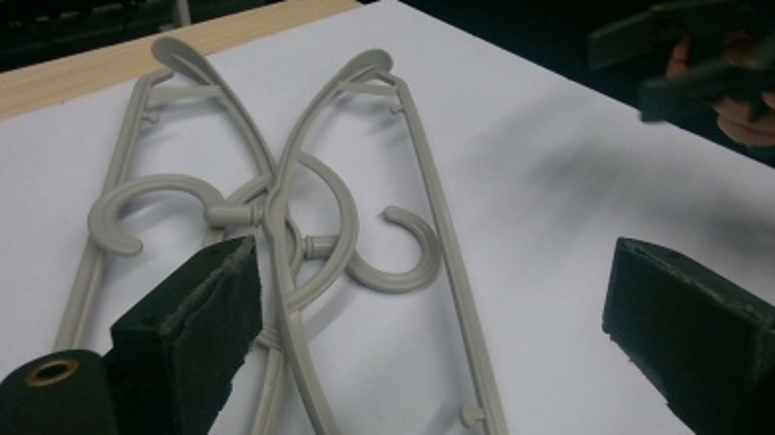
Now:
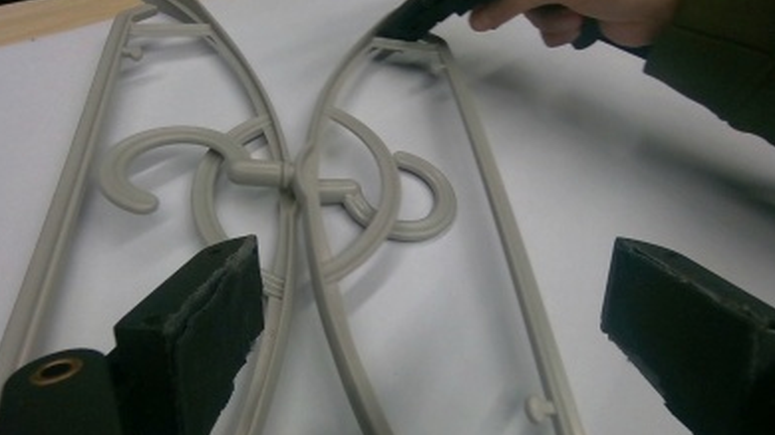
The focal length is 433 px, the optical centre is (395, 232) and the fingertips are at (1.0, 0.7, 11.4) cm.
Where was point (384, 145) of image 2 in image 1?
[342, 183]
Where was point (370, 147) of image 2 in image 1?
[330, 186]
